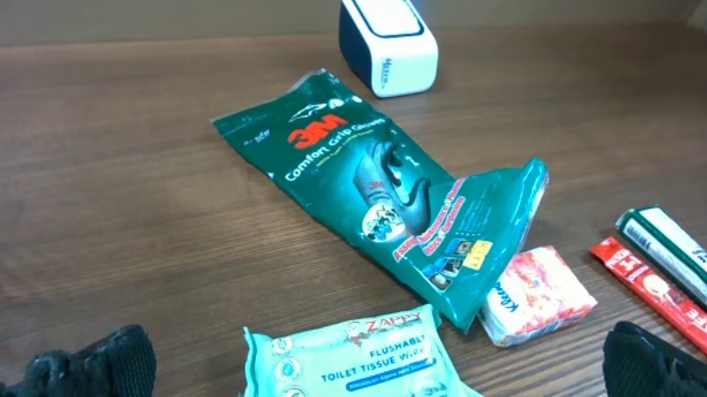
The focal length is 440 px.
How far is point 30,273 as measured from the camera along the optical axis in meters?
0.294

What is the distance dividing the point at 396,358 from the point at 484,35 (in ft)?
1.965

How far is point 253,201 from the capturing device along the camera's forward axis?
36.2 centimetres

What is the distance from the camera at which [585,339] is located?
287 mm

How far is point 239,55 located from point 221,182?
0.799ft

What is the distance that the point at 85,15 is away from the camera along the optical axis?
52.8cm

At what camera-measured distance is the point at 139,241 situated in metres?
0.322

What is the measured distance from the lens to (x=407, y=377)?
22.8cm

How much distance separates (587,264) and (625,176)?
0.499 feet

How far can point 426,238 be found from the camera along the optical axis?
0.314 metres

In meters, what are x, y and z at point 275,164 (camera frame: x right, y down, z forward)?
(-0.066, -0.029, 0.379)

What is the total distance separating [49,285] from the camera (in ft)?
0.949

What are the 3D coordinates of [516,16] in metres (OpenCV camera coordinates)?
(0.280, -0.311, 0.726)

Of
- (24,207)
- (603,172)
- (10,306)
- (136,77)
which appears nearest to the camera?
(10,306)

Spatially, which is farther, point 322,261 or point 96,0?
point 96,0

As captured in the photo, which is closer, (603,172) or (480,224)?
(480,224)

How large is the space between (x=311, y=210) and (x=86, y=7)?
40.3 centimetres

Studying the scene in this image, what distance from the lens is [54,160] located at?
380 millimetres

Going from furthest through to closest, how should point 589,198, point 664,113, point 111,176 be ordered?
point 664,113 > point 589,198 > point 111,176

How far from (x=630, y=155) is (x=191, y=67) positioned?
51.1cm

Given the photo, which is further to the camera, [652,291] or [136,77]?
[136,77]

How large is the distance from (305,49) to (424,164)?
28.6cm

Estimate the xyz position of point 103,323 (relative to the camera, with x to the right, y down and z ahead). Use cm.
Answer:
(-15.0, 7.5, 27.2)
